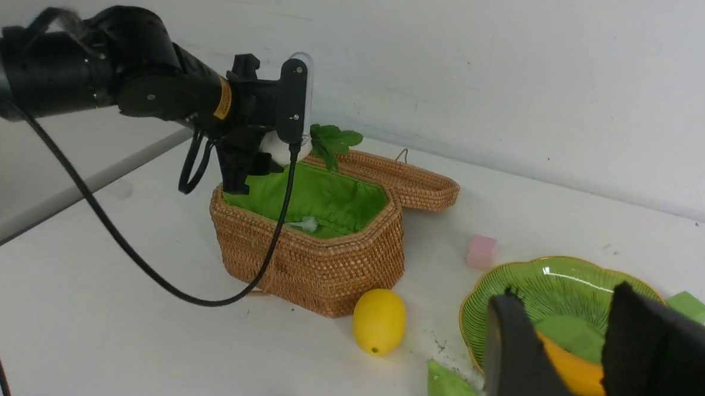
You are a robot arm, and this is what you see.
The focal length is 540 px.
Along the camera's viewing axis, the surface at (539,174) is 95.1 centimeters out.
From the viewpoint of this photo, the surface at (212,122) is 48.5 centimeters away.
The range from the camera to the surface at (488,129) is 96.1 centimeters.
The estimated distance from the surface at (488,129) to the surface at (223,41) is 64.1 centimeters.
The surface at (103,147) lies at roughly 117.0 centimeters from the camera.
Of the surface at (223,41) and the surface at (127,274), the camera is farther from the surface at (223,41).
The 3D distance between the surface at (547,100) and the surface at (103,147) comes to 90.5 centimeters.
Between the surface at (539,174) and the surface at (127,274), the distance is 70.7 centimeters.
